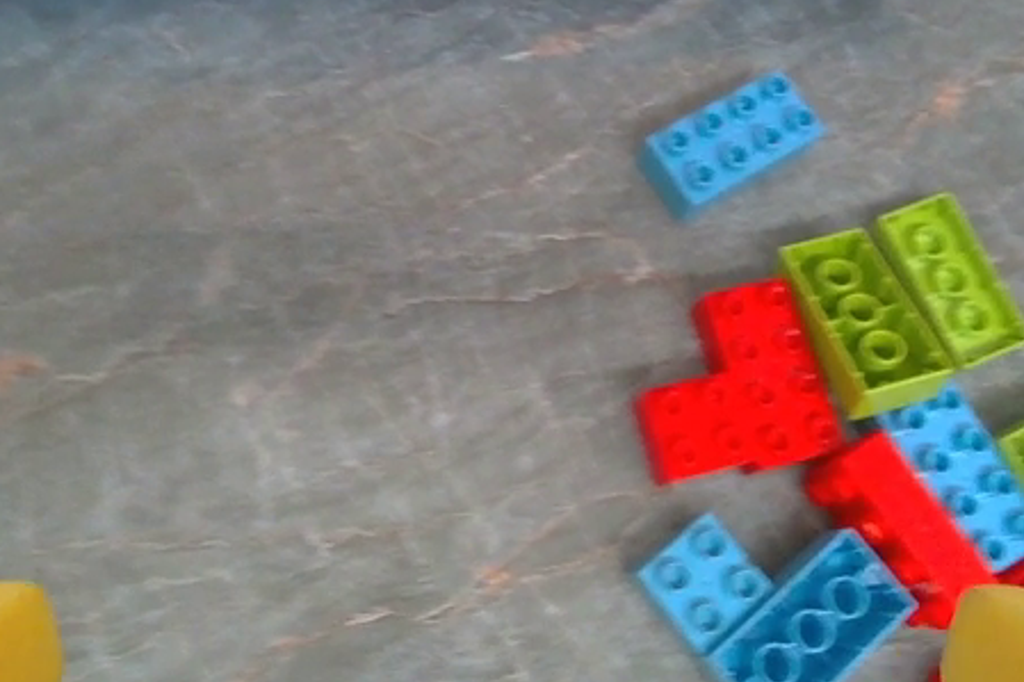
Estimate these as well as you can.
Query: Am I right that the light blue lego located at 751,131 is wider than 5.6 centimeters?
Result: No
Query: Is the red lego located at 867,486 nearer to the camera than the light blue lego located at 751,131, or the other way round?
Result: red lego
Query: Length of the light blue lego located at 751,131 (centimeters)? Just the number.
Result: 6.8
